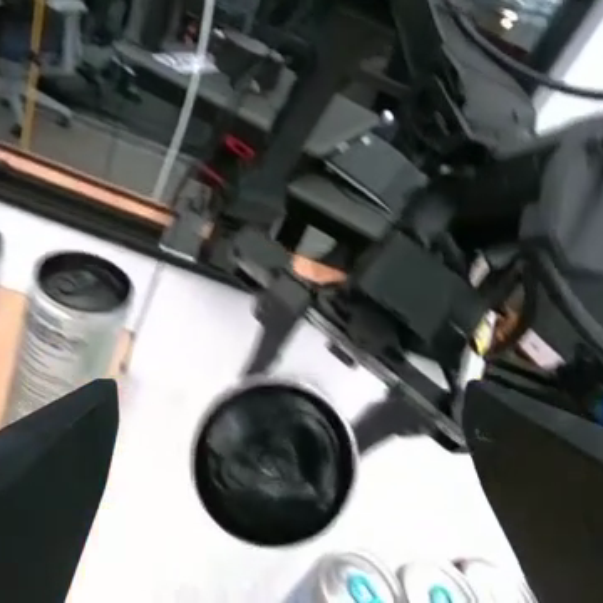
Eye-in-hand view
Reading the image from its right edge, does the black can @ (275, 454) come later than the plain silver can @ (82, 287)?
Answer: No.
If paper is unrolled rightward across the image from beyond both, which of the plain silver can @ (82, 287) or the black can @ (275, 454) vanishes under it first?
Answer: The plain silver can.
